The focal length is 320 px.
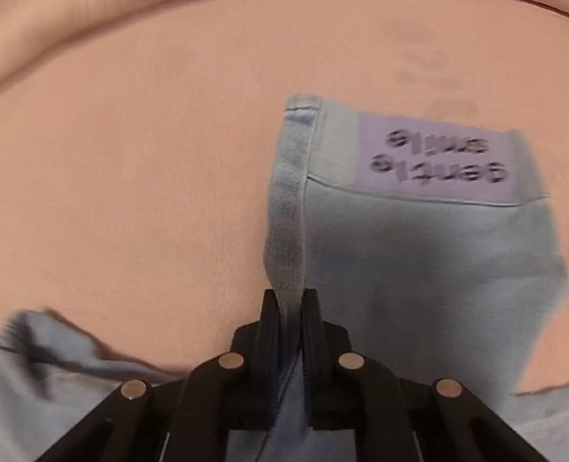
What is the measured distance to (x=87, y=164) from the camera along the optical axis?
0.171 m

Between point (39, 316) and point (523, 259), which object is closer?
point (523, 259)

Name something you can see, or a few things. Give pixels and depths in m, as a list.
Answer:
- light-blue pants [419, 254]: 0.120 m
- purple label [437, 162]: 0.130 m
- pink bed [111, 172]: 0.164 m

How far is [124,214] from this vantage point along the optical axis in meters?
0.154

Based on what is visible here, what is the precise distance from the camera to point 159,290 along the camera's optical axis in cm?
13.8

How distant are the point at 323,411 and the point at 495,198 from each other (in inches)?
4.63

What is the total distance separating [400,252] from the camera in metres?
0.121

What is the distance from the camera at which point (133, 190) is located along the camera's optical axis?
15.7 cm

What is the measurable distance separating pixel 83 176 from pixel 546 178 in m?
0.267

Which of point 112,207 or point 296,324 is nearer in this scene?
point 296,324

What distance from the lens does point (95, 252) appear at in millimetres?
150

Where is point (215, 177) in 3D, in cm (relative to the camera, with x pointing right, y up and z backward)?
(-3.4, 2.6, -15.1)

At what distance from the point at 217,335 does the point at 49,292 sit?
113mm

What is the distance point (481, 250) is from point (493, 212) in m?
0.019

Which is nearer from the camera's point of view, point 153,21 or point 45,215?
point 45,215

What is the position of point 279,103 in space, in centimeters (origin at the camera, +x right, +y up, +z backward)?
(-0.3, 6.7, -15.8)

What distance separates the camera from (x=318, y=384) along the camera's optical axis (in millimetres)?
71

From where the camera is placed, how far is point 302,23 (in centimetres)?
17.7
